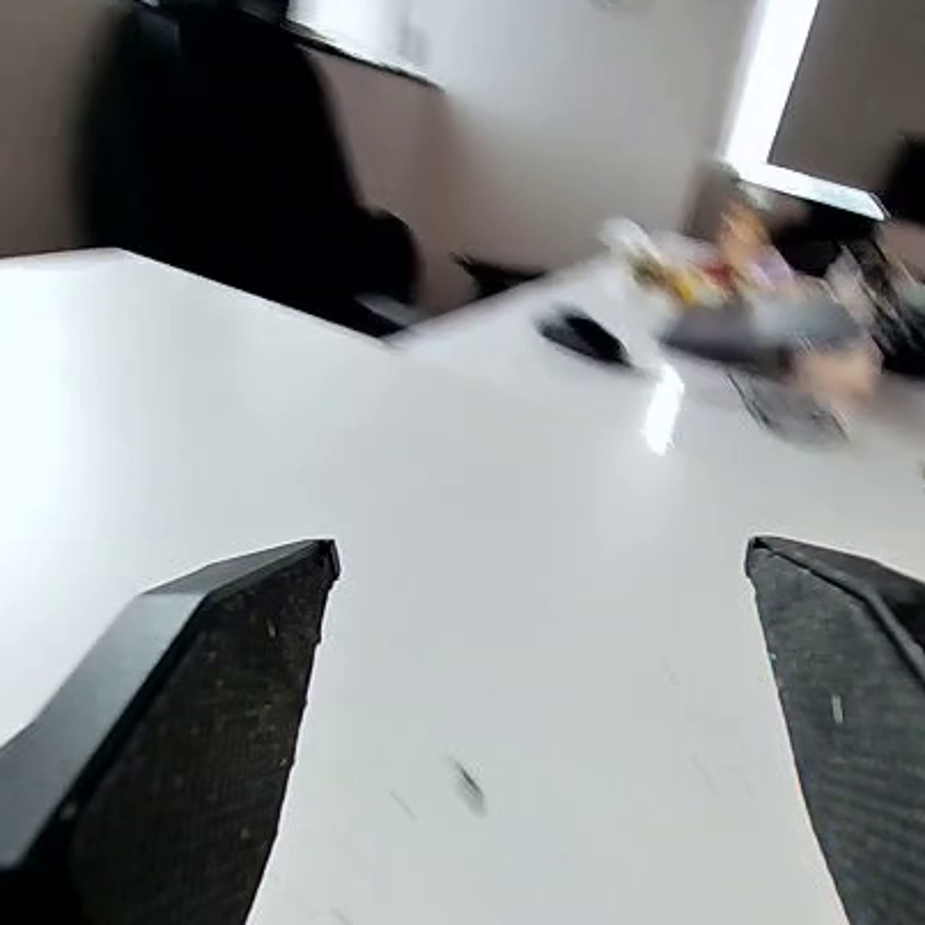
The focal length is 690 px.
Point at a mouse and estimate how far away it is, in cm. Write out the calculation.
Location: (570, 327)
Opposite edges: (548, 317), (630, 358)
Size in the image = √((630 - 548)² + (358 - 317)²) = 92 px
Physical size ≈ 9.5 cm
Depth = focal length × physical size / size in the image = 690 × 9.5 / 92 = 71.2 cm
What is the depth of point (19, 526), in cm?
27.9
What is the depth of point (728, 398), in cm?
71.4
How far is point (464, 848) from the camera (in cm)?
20.9
